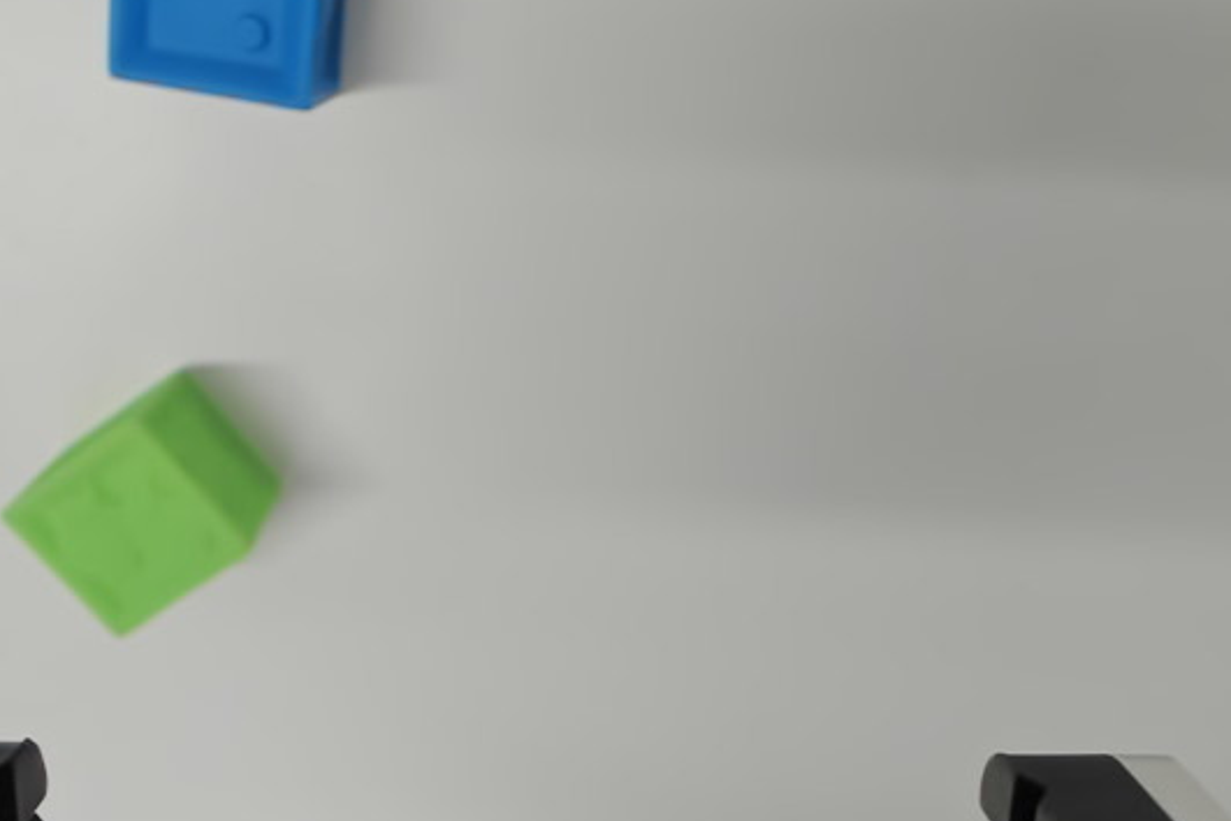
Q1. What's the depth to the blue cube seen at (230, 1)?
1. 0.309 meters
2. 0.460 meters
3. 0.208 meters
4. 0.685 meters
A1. 1

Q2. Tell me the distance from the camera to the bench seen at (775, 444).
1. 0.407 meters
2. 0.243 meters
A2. 1

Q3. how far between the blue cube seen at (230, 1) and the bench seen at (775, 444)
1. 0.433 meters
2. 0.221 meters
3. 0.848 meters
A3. 2

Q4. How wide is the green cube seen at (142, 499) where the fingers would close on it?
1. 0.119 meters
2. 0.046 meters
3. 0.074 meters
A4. 3

